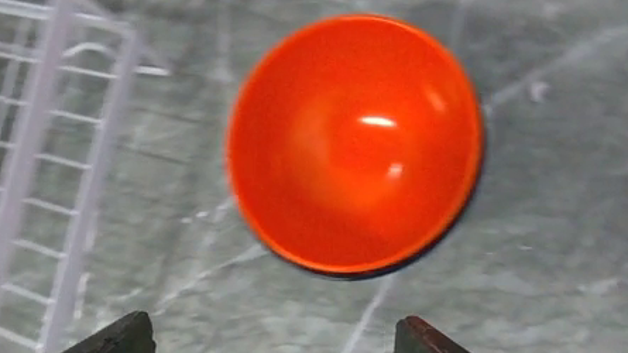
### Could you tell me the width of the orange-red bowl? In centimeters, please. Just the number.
11.5

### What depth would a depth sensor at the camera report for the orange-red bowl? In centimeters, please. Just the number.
27.4

